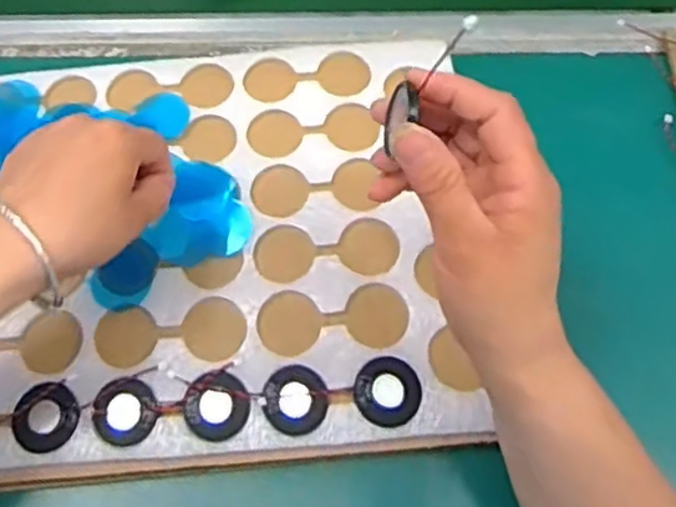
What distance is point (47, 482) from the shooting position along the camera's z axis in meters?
0.398

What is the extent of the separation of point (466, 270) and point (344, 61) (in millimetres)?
215

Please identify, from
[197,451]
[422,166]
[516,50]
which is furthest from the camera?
[516,50]

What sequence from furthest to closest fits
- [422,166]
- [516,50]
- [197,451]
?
[516,50] > [197,451] > [422,166]

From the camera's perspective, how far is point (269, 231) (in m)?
0.436

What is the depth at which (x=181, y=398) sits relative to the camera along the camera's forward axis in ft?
1.327

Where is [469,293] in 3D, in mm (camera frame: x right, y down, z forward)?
(53, 14, 319)

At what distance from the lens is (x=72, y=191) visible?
1.057 feet

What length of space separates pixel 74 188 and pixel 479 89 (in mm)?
182

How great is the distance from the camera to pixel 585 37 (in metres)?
0.523

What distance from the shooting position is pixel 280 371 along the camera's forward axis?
0.411 meters

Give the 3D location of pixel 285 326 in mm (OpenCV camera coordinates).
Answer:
(-30, 37, 419)

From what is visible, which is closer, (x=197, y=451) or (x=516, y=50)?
(x=197, y=451)

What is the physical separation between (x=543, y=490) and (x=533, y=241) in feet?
0.364

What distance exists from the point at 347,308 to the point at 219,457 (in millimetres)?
102

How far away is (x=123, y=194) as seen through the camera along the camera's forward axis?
348mm

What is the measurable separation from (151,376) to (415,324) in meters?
0.144

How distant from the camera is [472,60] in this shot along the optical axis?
50.2 cm

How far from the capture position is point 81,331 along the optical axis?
0.412m

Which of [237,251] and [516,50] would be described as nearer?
[237,251]

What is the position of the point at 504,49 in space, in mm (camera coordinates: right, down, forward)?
(115, -143, 515)

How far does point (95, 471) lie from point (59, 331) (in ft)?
0.254
